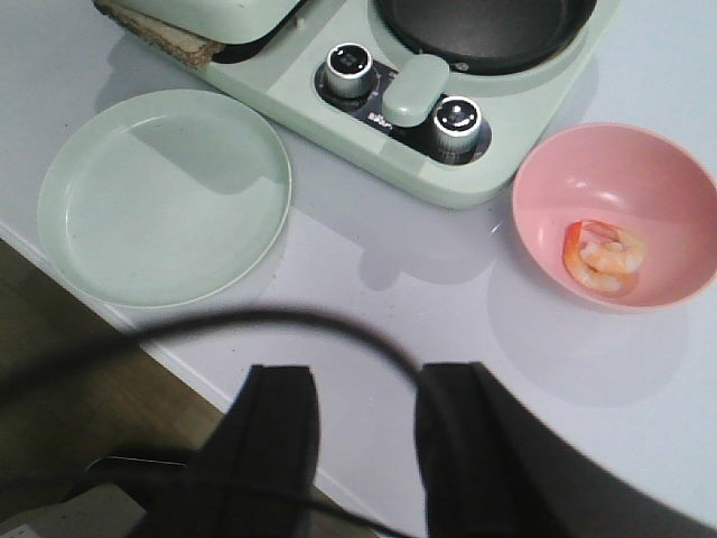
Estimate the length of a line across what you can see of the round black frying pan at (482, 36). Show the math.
Physical size ≈ 12.3 cm
Edges: (398, 37), (574, 37)
Size in pixels = 574 - 398 = 176 px
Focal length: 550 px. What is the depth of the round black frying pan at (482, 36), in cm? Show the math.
Depth = focal length * physical size / size in pixels = 550 * 12.3 / 176 = 38.4 cm
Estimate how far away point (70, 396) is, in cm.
117.8
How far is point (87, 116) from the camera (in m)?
0.47
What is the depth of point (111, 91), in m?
0.48
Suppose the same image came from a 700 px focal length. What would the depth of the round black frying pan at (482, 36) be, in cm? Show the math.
Depth = focal length * physical size / size in pixels = 700 * 12.3 / 176 = 48.9 cm
